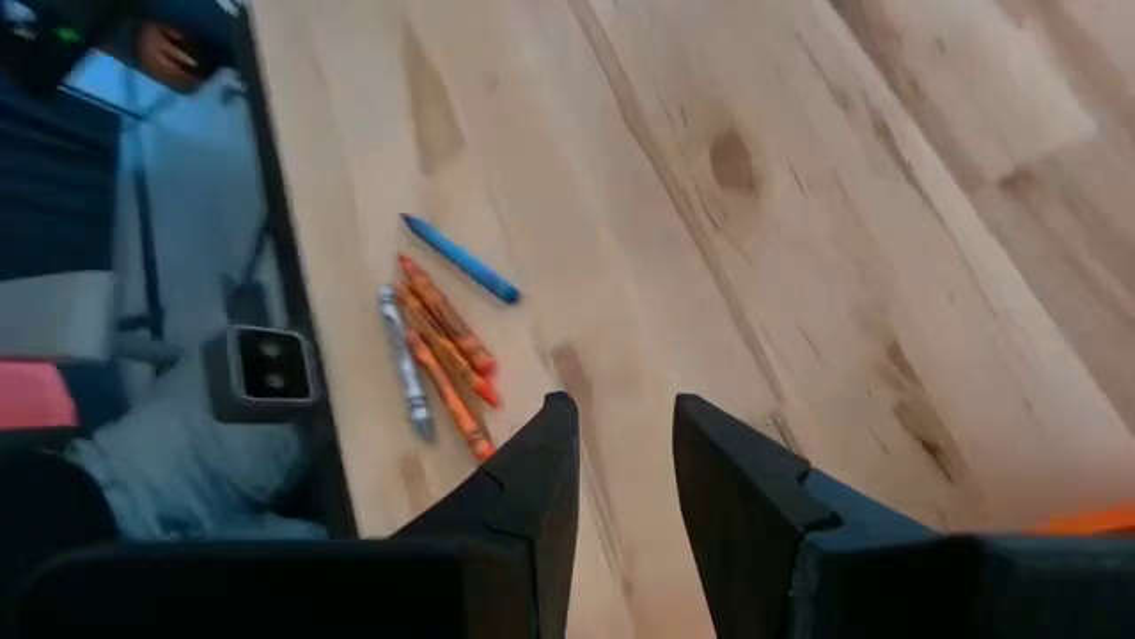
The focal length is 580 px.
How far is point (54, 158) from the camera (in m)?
1.980
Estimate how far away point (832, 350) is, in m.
0.218
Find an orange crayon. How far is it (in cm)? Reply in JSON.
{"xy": [435, 300], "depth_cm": 30.0}
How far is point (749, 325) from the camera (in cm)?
23.3
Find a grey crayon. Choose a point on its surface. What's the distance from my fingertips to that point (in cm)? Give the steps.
Where the fingertips would meet: at (635, 417), depth ≈ 10.9 cm
Grey crayon: at (387, 304), depth ≈ 31.1 cm
Ahead = object depth − fingertip depth = 31.1 − 10.9 = 20.2 cm
Right of the fingertips ≈ -11.4 cm
Down from the fingertips ≈ -2.7 cm
Distance = √(ahead² + right² + down²) = √(20.2² + (-11.4)² + (-2.7)²) = 23.4 cm
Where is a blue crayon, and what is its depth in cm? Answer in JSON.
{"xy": [454, 254], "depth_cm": 29.9}
